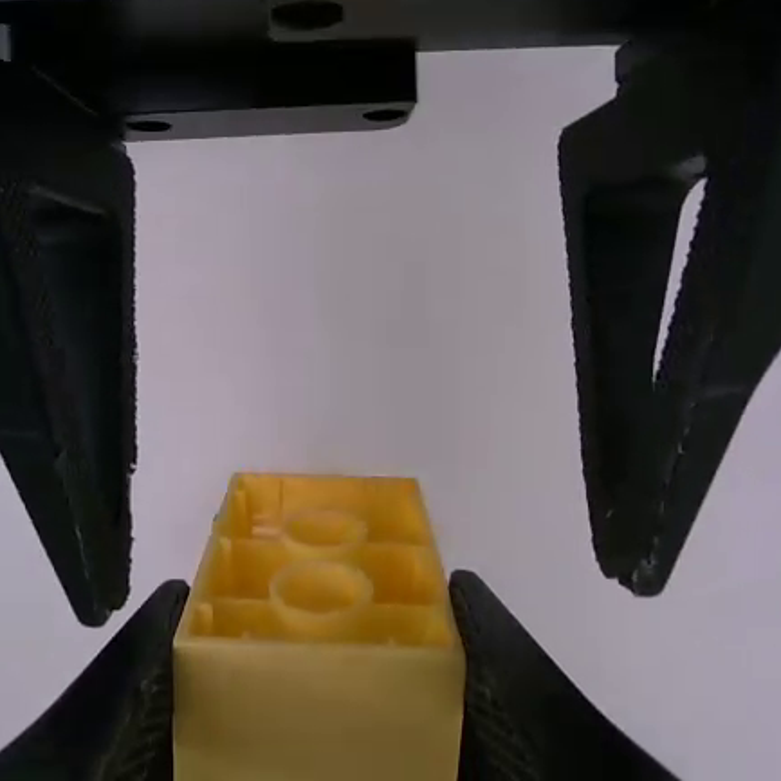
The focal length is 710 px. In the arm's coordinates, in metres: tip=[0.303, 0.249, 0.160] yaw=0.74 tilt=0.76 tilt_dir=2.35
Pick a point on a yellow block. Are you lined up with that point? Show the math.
Yellow block: pixel (318, 709)
Where the gripper would land if lowered vertically: (321, 615)
Offset right in the picture ≈ 0.000 m
Offset up in the picture ≈ -0.008 m
Picture right, in the arm's axes = (cos(yaw), sin(yaw)) = (cos(0.74), sin(0.74)) = (0.738, 0.674)
Picture up, in the arm's axes = (-sin(yaw), cos(yaw)) = (-0.674, 0.738)
Move = offset right × picture right + offset up × picture up = 0.000 × (0.738, 0.674) + (-0.008) × (-0.674, 0.738) = (0.005, -0.006) m
Goal = tip + move = (0.303, 0.249) + (0.005, -0.006) = (0.308, 0.243) m
Distance to move = √(0.005² + (-0.006)²) = 0.008 m
Lined up (within 0.02 m)? 0.008 < 0.02, so yes
